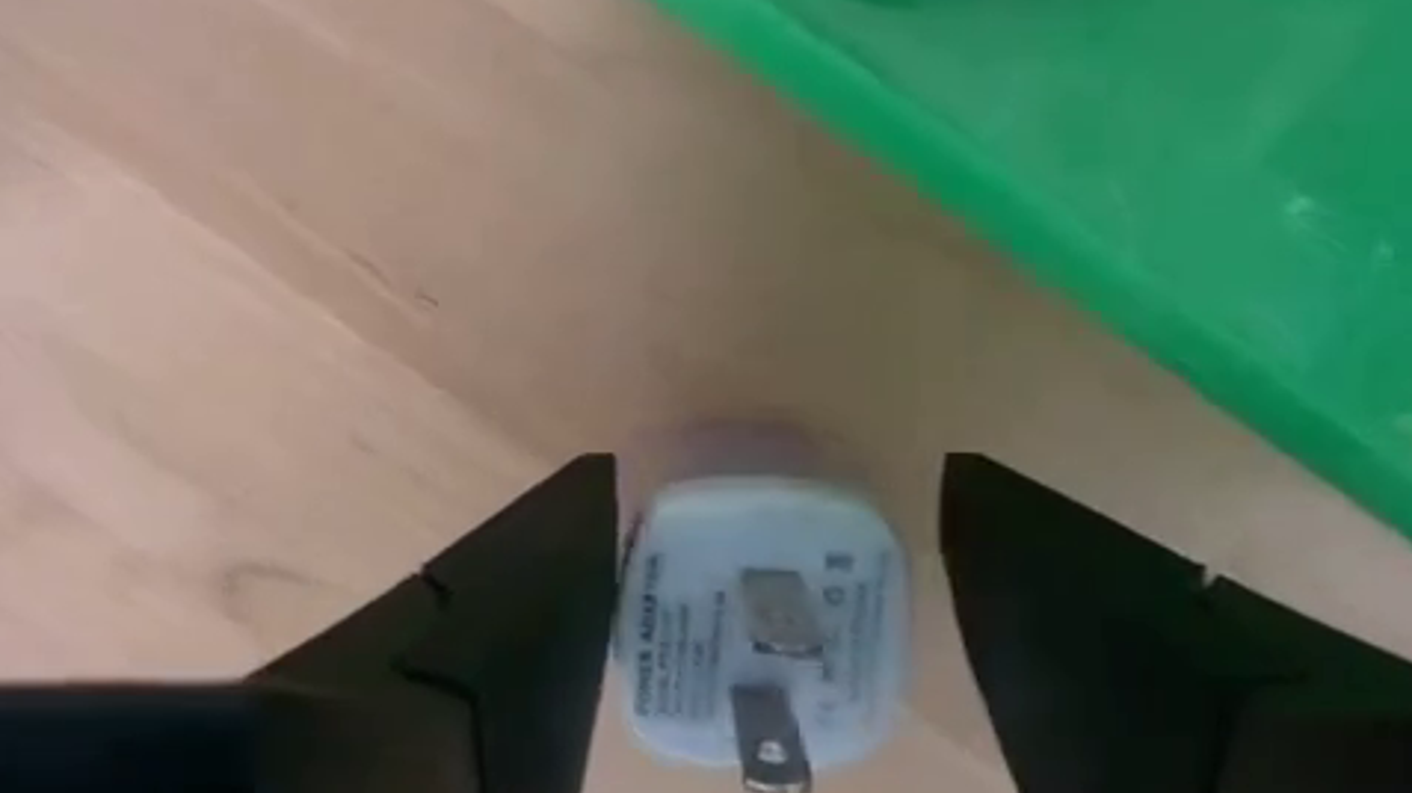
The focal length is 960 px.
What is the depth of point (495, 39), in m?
0.128
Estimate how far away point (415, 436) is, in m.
0.134
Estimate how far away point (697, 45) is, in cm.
12.6
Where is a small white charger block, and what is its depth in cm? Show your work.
Pixel: (762, 622)
Opposite edges: (754, 787), (771, 477)
Size in the image = √((771 − 754)² + (787 − 477)²) = 310 px
Physical size ≈ 3.2 cm
Depth = focal length × physical size ÷ size in the image = 960 × 3.2 ÷ 310 = 9.9 cm
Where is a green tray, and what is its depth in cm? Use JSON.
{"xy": [1229, 69], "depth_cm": 12.0}
